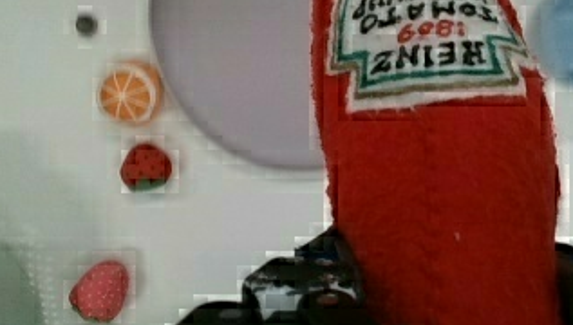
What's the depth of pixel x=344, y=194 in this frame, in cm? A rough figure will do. Roughly 14 cm.
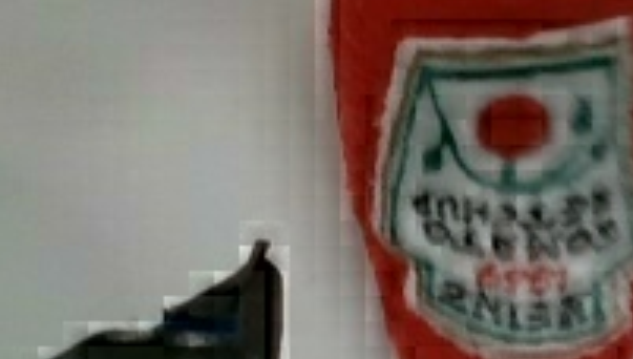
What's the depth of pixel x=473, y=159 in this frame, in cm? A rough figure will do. Roughly 20 cm.
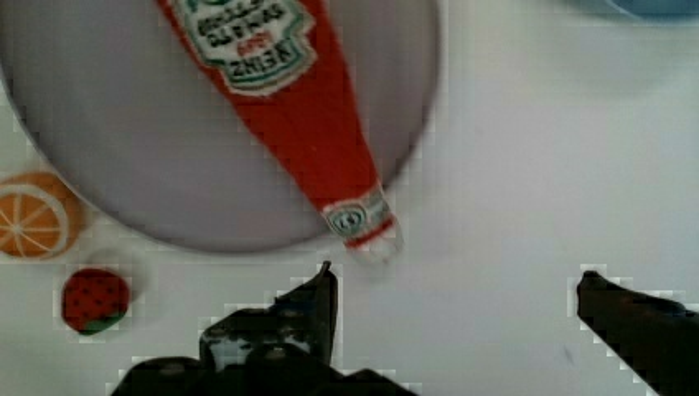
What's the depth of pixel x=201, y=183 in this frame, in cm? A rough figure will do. Roughly 30 cm.
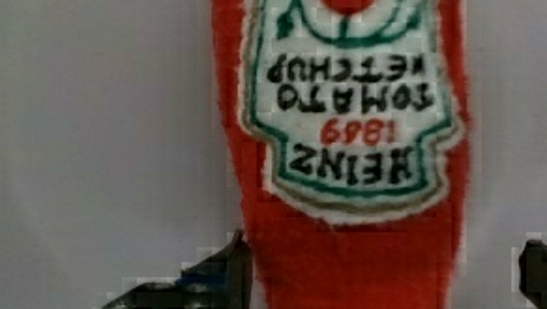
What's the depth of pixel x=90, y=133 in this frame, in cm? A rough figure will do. Roughly 20 cm.
